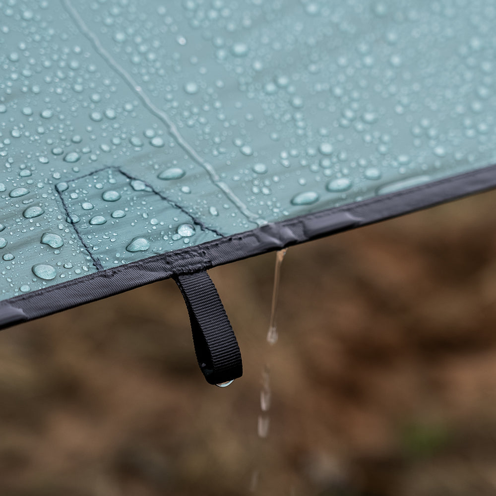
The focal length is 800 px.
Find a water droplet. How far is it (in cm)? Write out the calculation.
Position in the image: (403, 184)
Edge pixels: (377, 192), (430, 177)
Size in the image = sqrt((430 - 377)^2 + (192 - 177)^2) = 55 px
Physical size ≈ 2.7 cm
Depth = focal length * physical size / size in the image = 800 * 2.7 / 55 = 39.3 cm
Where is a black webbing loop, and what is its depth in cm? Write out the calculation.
Position in the image: (210, 329)
Edge pixels: (192, 274), (227, 380)
Size in the image = sqrt((227 - 192)^2 + (380 - 274)^2) = 112 px
Physical size ≈ 4.7 cm
Depth = focal length * physical size / size in the image = 800 * 4.7 / 112 = 33.6 cm
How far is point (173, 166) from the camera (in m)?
0.37
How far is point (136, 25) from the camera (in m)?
0.41
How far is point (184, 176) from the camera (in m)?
0.37
